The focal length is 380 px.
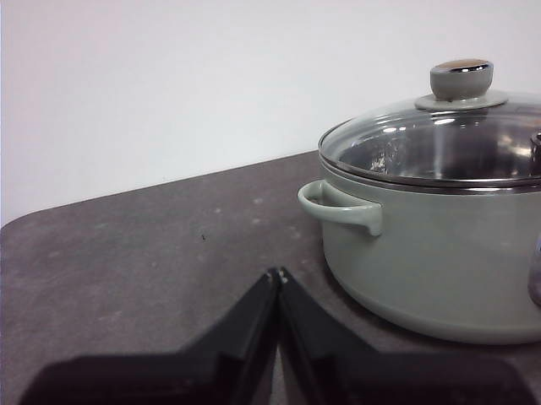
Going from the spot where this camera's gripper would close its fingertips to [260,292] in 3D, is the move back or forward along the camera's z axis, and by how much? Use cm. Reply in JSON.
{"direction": "back", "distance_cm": 2.3}

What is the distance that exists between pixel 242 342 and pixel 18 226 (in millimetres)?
749

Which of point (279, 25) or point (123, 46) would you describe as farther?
point (279, 25)

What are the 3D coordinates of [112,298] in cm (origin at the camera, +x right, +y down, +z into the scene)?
(-18.2, 10.6, 42.8)

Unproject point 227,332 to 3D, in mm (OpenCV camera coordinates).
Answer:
(-11, 30, 88)

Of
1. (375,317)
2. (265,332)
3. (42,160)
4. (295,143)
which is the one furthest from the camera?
(295,143)

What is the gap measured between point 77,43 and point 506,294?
0.72 meters

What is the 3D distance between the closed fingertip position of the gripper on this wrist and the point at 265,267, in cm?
31.0

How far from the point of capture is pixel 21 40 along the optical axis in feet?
2.08

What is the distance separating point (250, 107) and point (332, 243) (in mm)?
513

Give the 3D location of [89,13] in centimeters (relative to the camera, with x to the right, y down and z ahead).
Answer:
(-31.6, -31.9, 64.9)

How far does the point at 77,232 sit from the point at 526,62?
3.362ft

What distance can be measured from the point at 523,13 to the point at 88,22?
899mm

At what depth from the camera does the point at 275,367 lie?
11.96 inches

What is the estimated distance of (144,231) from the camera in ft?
1.90

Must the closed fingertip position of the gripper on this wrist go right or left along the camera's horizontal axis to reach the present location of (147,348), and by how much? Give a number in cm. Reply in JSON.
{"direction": "left", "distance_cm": 11.6}

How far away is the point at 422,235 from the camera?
0.25 metres

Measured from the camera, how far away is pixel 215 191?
0.69 metres

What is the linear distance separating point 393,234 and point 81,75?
639mm

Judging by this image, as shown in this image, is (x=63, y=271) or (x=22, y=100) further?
(x=22, y=100)

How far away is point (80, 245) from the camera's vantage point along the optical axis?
566 mm

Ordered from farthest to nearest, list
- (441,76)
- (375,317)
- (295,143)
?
(295,143), (375,317), (441,76)

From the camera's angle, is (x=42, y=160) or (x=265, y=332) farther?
(x=42, y=160)

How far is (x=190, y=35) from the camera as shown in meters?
0.70

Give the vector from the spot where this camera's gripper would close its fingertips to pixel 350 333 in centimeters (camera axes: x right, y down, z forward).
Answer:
(1.7, 0.3, -4.4)

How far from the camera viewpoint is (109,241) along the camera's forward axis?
56.4cm

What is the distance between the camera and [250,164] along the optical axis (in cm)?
82.2
